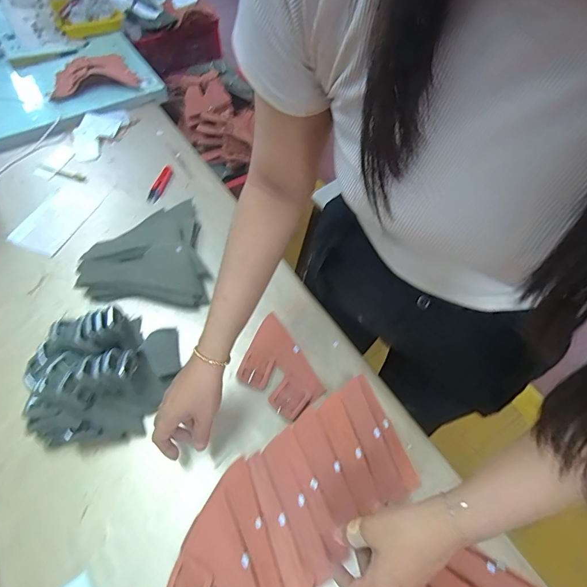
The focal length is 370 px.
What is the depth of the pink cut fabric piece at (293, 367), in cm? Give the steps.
Edge pixels: (255, 332), (316, 400)
True span ≈ 13.5 cm
Apparent span = √((316 - 255)² + (400 - 332)²) = 91 px
Distance = focal length × true span / apparent span = 370 × 13.5 / 91 = 54.9 cm
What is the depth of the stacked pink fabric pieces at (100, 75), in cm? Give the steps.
Edge pixels: (50, 95), (140, 79)
True span ≈ 24.7 cm
Apparent span = √((140 - 50)² + (95 - 79)²) = 91 px
Distance = focal length × true span / apparent span = 370 × 24.7 / 91 = 100.4 cm
